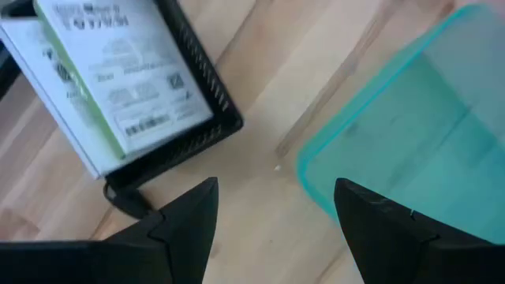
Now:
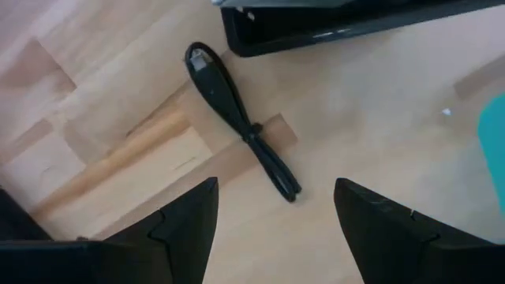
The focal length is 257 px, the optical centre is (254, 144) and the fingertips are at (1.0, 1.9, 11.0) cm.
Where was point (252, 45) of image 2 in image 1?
[133, 182]
